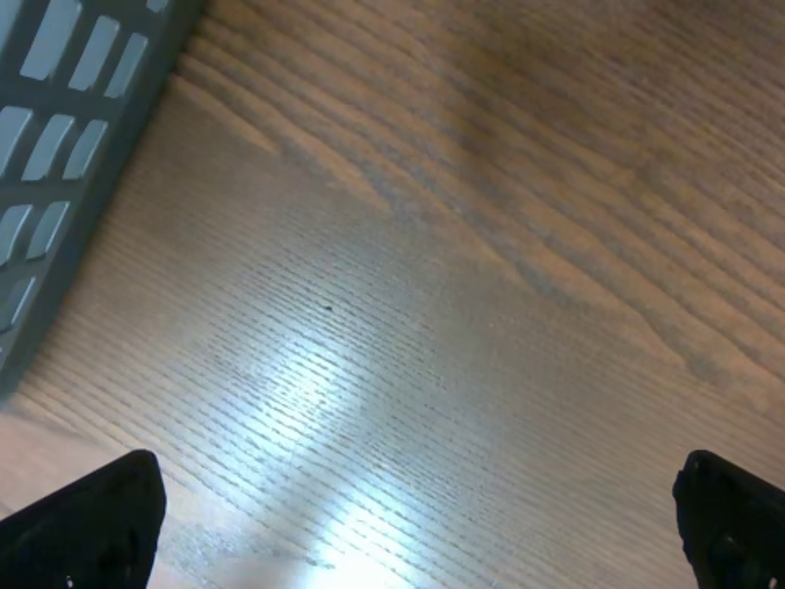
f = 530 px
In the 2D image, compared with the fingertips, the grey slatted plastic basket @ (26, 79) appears higher.
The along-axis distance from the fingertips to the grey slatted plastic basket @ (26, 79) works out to 9.6 cm.
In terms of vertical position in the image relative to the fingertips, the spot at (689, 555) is further down.
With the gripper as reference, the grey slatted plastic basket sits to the left.
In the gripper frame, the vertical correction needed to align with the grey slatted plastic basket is 6.1 cm up.
